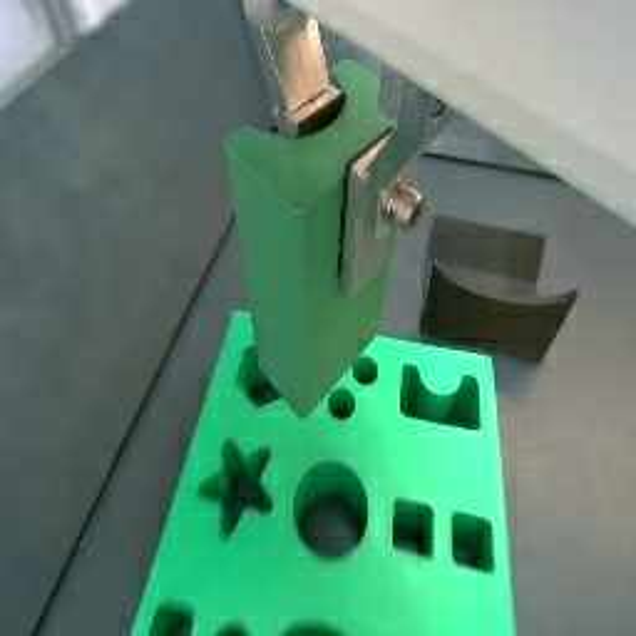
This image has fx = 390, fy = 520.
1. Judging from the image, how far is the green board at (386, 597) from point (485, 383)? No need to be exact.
15 centimetres
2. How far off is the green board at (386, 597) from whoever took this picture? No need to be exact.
24 centimetres
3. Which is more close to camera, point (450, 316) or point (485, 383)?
Point (485, 383)
